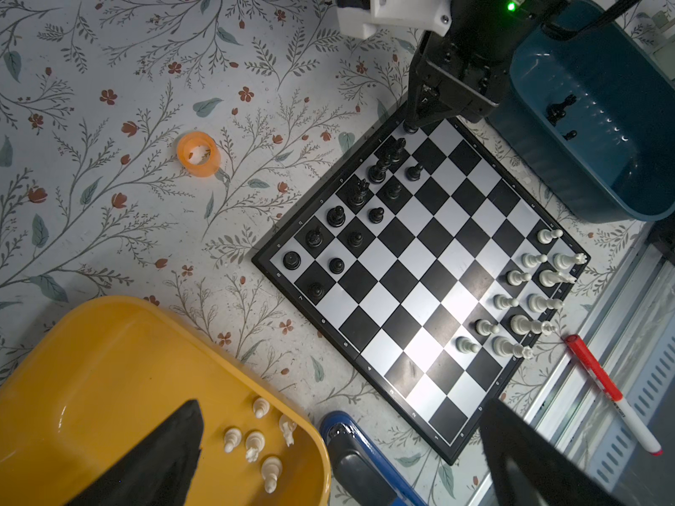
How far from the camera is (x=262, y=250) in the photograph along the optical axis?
0.958 feet

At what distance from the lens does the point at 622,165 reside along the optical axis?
37.8 cm

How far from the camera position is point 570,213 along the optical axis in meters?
0.36

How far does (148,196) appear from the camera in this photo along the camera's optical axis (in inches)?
11.78

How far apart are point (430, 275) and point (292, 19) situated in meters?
0.33

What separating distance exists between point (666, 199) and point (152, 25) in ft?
1.99

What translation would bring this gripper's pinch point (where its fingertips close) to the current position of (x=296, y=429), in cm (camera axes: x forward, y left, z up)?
(18.1, 4.0, -10.8)

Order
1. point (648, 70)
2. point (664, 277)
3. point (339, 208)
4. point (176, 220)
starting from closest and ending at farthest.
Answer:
point (339, 208) → point (176, 220) → point (648, 70) → point (664, 277)

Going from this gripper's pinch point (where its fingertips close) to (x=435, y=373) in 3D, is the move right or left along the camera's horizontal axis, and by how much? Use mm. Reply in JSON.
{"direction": "right", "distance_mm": 102}

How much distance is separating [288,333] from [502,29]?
0.29m

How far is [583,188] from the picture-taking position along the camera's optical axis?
31.8cm

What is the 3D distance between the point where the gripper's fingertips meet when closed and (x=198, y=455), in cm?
4.8

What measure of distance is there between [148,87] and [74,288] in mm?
211

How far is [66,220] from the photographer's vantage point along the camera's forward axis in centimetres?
28.7

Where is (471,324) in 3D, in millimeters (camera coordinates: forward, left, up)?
(309, -146, -73)

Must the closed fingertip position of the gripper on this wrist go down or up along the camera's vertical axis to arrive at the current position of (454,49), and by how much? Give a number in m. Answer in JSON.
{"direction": "up", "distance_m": 0.189}

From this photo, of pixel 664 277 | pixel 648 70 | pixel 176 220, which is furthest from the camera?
pixel 664 277

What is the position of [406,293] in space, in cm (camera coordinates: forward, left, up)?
(30.4, -7.4, -4.0)

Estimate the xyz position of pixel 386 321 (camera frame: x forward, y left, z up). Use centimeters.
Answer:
(29.7, -5.2, -6.7)

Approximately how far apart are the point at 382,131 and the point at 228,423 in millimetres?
328

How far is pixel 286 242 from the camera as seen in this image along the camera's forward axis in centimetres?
29.5

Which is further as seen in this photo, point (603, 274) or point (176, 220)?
point (603, 274)

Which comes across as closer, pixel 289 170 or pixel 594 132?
pixel 289 170

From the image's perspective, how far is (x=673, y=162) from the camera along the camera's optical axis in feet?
1.13

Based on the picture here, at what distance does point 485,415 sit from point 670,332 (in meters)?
0.46

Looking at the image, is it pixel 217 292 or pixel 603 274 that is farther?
pixel 603 274

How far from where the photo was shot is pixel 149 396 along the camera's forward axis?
272 millimetres
